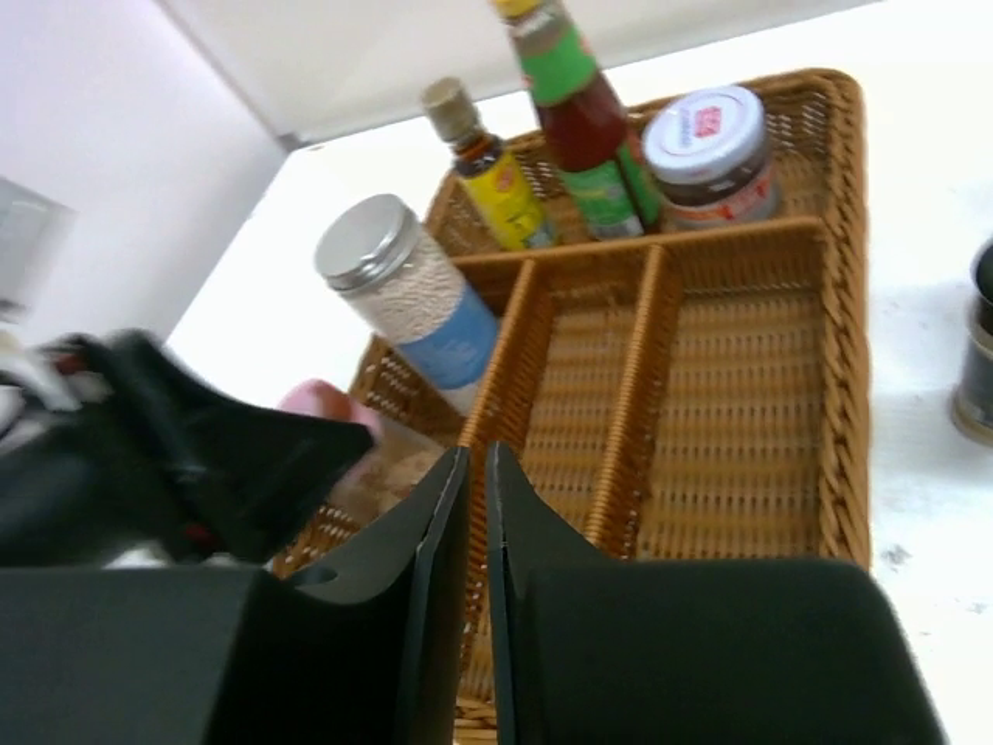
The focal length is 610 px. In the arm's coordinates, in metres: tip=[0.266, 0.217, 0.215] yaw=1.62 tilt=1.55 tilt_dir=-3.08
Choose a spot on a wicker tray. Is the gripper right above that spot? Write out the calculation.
Wicker tray: at (677, 384)
Where the gripper would land: (679, 644)
Gap right in the picture ≈ 0.027 m
Gap up in the picture ≈ 0.139 m
Picture right, in the arm's axes = (cos(yaw), sin(yaw)) = (cos(1.62), sin(1.62)) = (-0.049, 0.999)
Picture up, in the arm's axes = (-sin(yaw), cos(yaw)) = (-0.999, -0.049)
Move = gap right · picture right + gap up · picture up = 0.027 · (-0.049, 0.999) + 0.139 · (-0.999, -0.049) = (-0.140, 0.020) m
Goal = tip + move = (0.266, 0.217) + (-0.140, 0.020) = (0.126, 0.237) m
Distance to move = √((-0.140)² + 0.020²) = 0.141 m
Lined up (within 0.02 m)? 0.141 ≥ 0.02, so no
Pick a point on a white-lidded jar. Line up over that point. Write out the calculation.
White-lidded jar: at (377, 256)
Where the gripper would land: (679, 644)
Gap right in the picture ≈ -0.078 m
Gap up in the picture ≈ 0.154 m
Picture right, in the arm's axes = (cos(yaw), sin(yaw)) = (cos(1.62), sin(1.62)) = (-0.049, 0.999)
Picture up, in the arm's axes = (-sin(yaw), cos(yaw)) = (-0.999, -0.049)
Move = gap right · picture right + gap up · picture up = -0.078 · (-0.049, 0.999) + 0.154 · (-0.999, -0.049) = (-0.150, -0.085) m
Goal = tip + move = (0.266, 0.217) + (-0.150, -0.085) = (0.116, 0.132) m
Distance to move = √((-0.150)² + (-0.085)²) = 0.172 m
Lined up before moving (within 0.02 m)? 0.172 ≥ 0.02, so no
